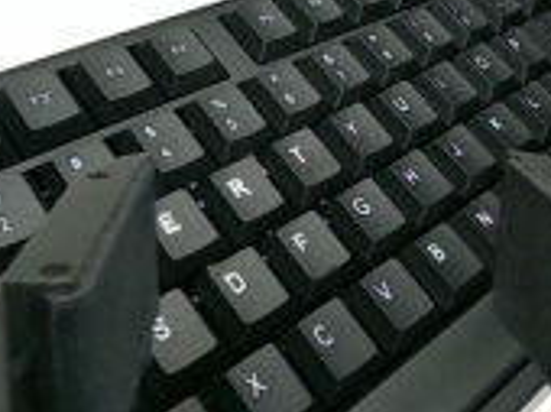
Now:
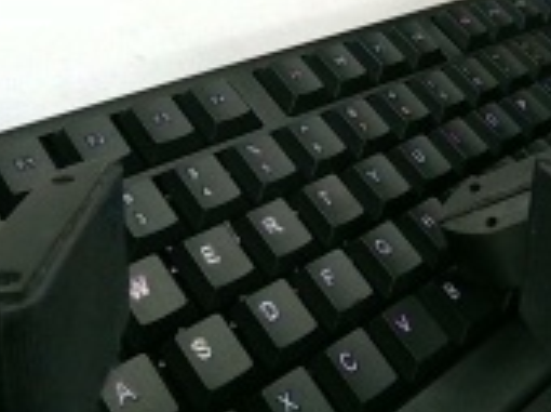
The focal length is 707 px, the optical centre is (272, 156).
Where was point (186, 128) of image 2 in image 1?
[143, 82]
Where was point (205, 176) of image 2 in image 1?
[164, 136]
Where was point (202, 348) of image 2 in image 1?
[160, 328]
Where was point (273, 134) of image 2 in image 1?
[241, 86]
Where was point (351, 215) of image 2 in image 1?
[327, 173]
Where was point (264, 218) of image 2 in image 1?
[229, 181]
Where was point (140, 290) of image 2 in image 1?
hidden
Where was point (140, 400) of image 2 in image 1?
hidden
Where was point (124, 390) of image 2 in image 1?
hidden
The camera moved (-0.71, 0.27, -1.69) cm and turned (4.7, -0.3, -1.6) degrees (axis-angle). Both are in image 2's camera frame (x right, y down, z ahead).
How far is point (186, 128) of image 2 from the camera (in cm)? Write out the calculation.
Same point in image 1: (143, 82)
Lens distortion: small
With the camera's turn undone = (143, 82) rotated by (-4.7, 0.3, 1.6) degrees = (149, 137)
Shift in x = 149 - 186 = -37 px
Pixels from centre = 149 - 272 = -123 px
Depth = (focal length · move right - pixels from centre · move ahead) / shift = (707 · (-0.71) - (-123) · (-1.69)) / (-37) = (-501.97 - 207.87) / (-37) = -709.84 / (-37) = 19.2 cm
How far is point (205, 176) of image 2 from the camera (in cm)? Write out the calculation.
Same point in image 1: (164, 136)
Lens distortion: small
With the camera's turn undone = (164, 136) rotated by (-4.7, 0.3, 1.6) degrees = (167, 191)
Shift in x = 167 - 205 = -38 px
Pixels from centre = 167 - 272 = -105 px
Depth = (focal length · move right - pixels from centre · move ahead) / shift = (707 · (-0.71) - (-105) · (-1.69)) / (-38) = (-501.97 - 177.45) / (-38) = -679.42 / (-38) = 17.9 cm
